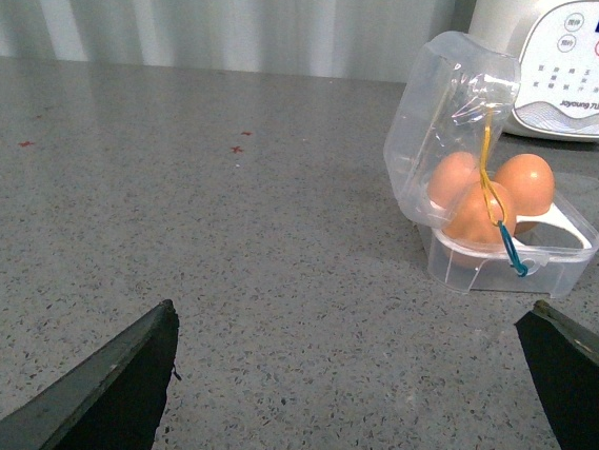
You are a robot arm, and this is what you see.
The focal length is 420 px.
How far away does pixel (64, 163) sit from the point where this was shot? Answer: 39.1 cm
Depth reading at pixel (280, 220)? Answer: 32.3 cm
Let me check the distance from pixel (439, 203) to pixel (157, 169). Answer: 26.1 cm
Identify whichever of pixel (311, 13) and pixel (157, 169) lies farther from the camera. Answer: Pixel (311, 13)
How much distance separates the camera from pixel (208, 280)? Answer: 26.0 cm
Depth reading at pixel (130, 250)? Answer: 28.3 cm
